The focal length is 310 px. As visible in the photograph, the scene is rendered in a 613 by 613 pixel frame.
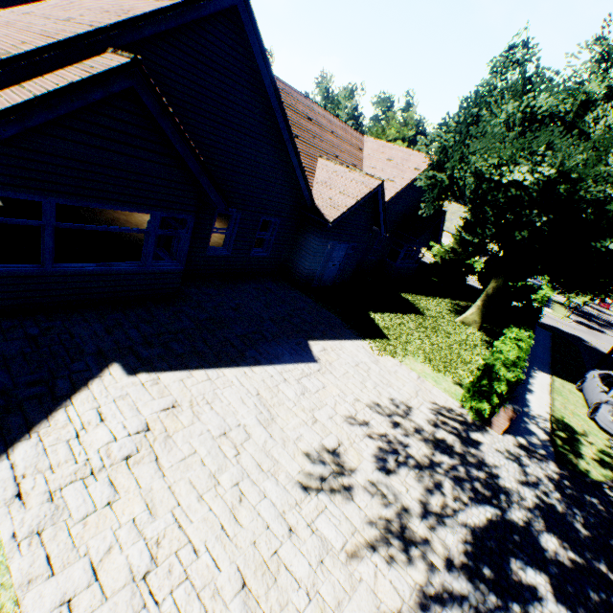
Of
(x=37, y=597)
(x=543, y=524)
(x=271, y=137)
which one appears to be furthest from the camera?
(x=271, y=137)

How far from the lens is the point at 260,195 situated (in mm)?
11016

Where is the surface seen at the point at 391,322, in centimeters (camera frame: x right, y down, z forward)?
(385, 72, 1393)

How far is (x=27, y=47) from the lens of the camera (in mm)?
5434

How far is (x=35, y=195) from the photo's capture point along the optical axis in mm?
5762

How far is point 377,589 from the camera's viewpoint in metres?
4.38

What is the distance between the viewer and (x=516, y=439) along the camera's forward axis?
8.98m

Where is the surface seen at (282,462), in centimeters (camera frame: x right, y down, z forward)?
(-45, 287, 564)

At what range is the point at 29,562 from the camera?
11.2 feet

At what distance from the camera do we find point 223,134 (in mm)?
8906

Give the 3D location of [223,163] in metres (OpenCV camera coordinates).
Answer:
(-2.53, -4.38, 9.37)

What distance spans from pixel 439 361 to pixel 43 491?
11.8m

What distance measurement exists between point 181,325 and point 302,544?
578cm

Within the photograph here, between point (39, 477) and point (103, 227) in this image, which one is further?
point (103, 227)

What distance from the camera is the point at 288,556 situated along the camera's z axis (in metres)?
4.34

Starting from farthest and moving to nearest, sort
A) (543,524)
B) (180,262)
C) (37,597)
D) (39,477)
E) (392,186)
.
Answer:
(392,186) → (180,262) → (543,524) → (39,477) → (37,597)

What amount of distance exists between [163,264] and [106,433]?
484 centimetres

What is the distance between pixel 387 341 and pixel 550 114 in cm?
1266

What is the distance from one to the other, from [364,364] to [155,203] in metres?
7.42

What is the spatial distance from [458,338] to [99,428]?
1493cm

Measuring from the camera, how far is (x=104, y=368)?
20.0 feet

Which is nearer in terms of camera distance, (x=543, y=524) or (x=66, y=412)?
(x=66, y=412)

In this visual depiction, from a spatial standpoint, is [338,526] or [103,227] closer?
[338,526]
